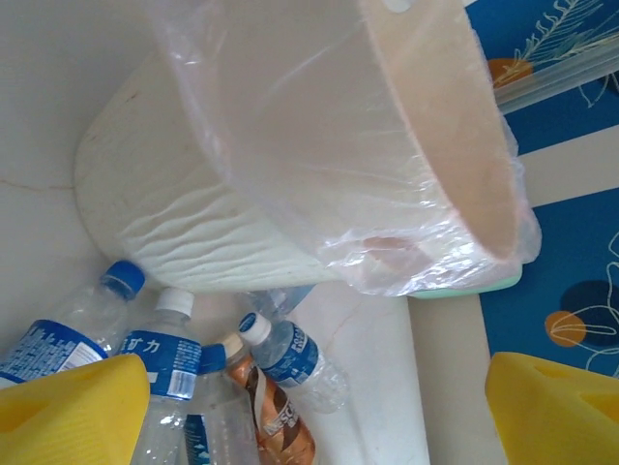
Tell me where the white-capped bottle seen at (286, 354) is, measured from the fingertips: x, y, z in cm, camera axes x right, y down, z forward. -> [-2.6, 9.4, 30.9]
